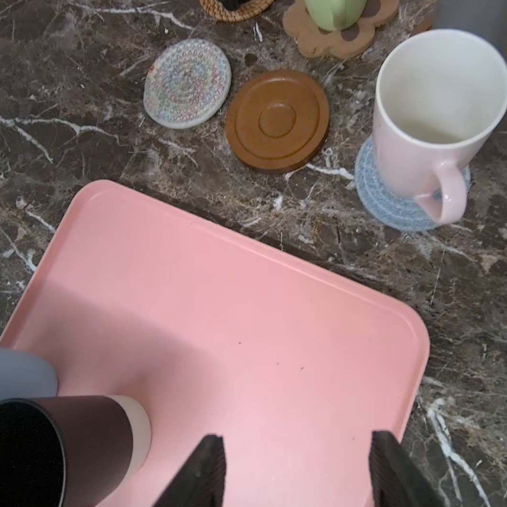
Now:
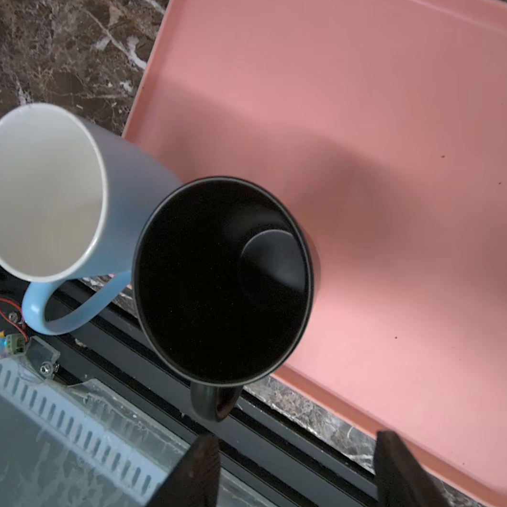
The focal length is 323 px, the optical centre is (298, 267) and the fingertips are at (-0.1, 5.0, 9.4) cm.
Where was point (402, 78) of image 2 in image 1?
[214, 288]
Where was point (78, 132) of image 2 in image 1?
out of view
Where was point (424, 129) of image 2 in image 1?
[228, 324]
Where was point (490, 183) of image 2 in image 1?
[271, 362]
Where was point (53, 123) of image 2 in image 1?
out of view
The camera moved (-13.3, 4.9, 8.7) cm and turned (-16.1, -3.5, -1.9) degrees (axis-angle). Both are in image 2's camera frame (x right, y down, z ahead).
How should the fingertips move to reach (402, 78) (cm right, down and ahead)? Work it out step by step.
Match in image 1: (214, 288)
Lens distortion: small
Corrected for the turn = (214, 288) rotated by (16.1, 3.5, 1.9) degrees = (234, 194)
Shift in x = 234 - 402 = -168 px
Pixels from centre = 234 - 298 = -64 px
Depth = (focal length * move right - pixels from centre * move ahead) / shift = (323 * (-13.3) - (-64) * 8.7) / (-168) = (-4295.9 - (-556.8)) / (-168) = -3739.1 / (-168) = 22.3 cm
Right of the camera: about 7.2 cm
Down from the camera: about -12.3 cm
Offset = (right, down, depth) - fingertips = (7.2, -12.3, 22.3) - (-0.1, 5.0, 9.4) = (7.3, -17.3, 12.9) cm
Is that point where the fingertips would close? no
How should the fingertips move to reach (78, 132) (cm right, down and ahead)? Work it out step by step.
Match in image 1: out of view, so can't triangulate
Estimated depth: about 17.1 cm
Right of the camera: about -11.7 cm
Down from the camera: about -6.7 cm
Offset = (right, down, depth) - fingertips = (-11.7, -6.7, 17.1) - (-0.1, 5.0, 9.4) = (-11.6, -11.7, 7.7) cm
Is that point where the fingertips would close? no
